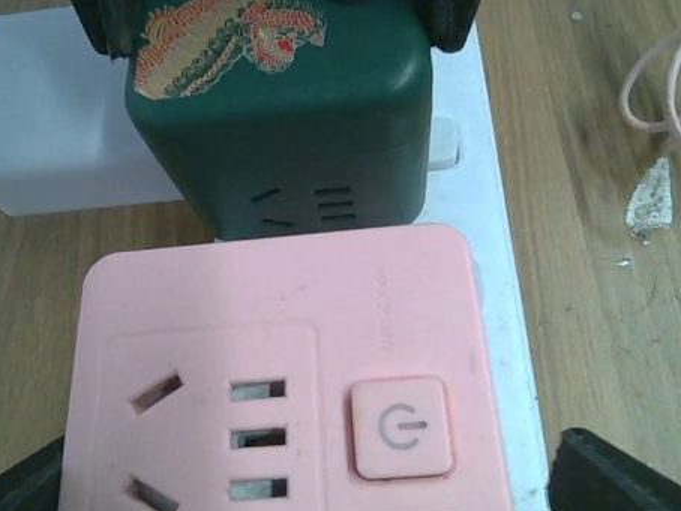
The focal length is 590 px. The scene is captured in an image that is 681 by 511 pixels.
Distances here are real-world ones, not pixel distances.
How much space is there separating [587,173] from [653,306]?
47 mm

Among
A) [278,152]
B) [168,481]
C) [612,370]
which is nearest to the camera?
[168,481]

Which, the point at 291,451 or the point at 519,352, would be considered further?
the point at 519,352

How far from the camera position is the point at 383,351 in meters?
0.080

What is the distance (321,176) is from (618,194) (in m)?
0.114

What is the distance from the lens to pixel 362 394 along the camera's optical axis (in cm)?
7.6

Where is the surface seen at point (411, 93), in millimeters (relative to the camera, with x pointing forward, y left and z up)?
(102, -12, 28)

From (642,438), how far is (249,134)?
130 mm

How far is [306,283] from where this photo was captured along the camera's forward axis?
0.085 metres

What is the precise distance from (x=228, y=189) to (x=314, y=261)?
4.2 centimetres

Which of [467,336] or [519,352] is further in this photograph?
[519,352]

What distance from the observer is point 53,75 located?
0.452 ft

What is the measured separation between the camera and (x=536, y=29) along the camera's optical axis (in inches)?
8.48

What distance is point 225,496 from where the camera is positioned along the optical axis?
7.4 cm

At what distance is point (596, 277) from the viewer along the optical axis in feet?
0.577

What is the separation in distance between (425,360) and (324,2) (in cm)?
6.8

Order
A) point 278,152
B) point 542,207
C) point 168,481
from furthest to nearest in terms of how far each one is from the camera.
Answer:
point 542,207 > point 278,152 > point 168,481

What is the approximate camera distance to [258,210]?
128 millimetres

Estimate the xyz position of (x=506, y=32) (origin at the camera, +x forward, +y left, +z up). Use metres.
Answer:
(0.216, -0.060, 0.081)

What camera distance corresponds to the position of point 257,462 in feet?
0.246

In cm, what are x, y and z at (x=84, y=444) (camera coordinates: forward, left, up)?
(7.8, 3.5, -2.6)

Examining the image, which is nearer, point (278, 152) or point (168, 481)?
point (168, 481)

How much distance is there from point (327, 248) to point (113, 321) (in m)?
0.033
